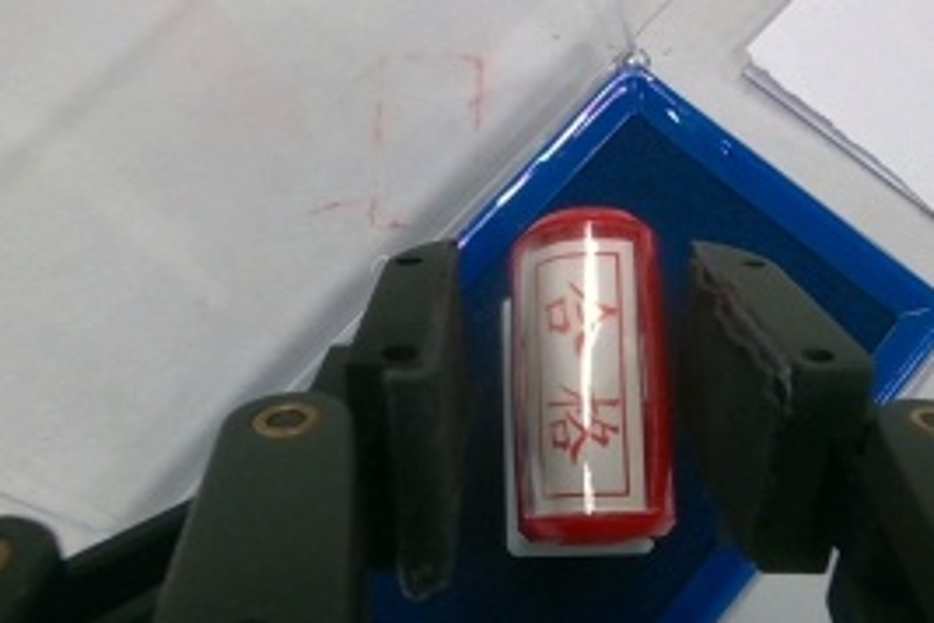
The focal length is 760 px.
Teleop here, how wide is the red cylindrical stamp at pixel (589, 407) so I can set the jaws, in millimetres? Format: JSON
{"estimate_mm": 22}
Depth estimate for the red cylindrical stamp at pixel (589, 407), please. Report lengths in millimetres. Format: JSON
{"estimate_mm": 103}
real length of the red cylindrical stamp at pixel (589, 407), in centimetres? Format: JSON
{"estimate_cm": 4.6}
